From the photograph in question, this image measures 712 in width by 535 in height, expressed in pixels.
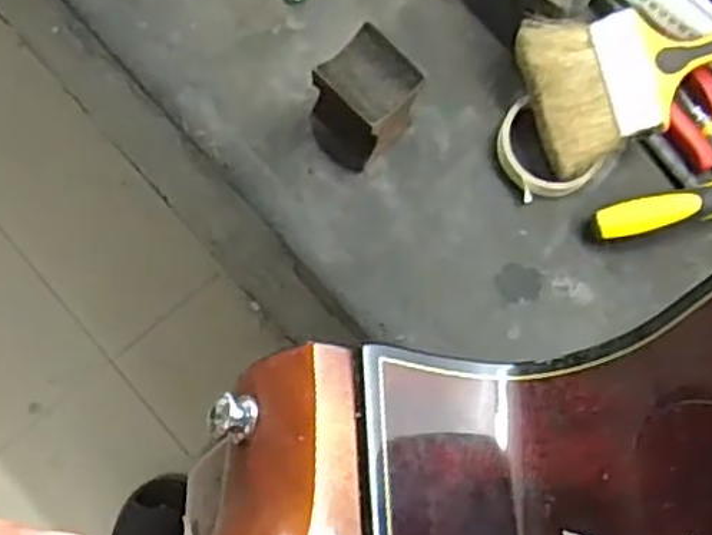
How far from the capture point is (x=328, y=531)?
0.22 metres

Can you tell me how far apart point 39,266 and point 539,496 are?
1429mm

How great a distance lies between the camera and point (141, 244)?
1.52 m

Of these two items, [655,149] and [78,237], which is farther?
[78,237]

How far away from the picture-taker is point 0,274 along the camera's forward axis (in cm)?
153.3

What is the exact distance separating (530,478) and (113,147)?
1398 mm

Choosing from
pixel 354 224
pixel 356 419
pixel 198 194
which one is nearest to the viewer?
pixel 356 419

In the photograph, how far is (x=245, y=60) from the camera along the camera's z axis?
0.75m

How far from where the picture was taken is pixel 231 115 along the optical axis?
2.433ft

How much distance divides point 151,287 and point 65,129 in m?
0.32

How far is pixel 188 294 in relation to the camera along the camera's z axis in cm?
149.0

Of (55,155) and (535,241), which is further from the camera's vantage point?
(55,155)

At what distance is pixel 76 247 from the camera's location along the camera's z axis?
1.53 meters

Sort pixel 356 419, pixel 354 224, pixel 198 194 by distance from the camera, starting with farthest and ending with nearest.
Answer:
pixel 198 194 → pixel 354 224 → pixel 356 419

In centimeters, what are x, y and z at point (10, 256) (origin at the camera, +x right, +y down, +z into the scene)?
(-62.3, -1.9, 153.8)

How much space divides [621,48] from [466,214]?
176 mm

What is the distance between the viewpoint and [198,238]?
1502 millimetres

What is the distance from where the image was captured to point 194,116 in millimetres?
741

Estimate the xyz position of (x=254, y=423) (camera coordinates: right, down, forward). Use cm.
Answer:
(-2.9, 4.4, 24.0)

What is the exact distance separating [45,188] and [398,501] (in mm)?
1453

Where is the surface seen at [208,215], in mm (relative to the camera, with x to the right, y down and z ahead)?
(-254, -85, 1484)

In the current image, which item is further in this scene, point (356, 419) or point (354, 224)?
point (354, 224)

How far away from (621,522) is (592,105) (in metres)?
0.52
